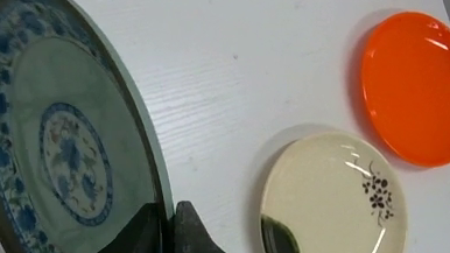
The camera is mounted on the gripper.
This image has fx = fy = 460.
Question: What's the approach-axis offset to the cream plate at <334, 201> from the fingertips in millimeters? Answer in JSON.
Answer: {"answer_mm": 144}

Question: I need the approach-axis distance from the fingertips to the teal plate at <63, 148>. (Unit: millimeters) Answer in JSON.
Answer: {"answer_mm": 39}

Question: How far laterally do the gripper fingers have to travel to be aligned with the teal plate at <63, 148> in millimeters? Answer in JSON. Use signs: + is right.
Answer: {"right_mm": -43}

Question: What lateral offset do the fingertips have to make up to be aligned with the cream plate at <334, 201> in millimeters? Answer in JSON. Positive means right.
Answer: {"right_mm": 136}

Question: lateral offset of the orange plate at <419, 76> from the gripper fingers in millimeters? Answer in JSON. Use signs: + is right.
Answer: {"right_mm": 237}

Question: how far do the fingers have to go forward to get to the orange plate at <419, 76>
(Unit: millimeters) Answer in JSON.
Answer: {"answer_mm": 263}

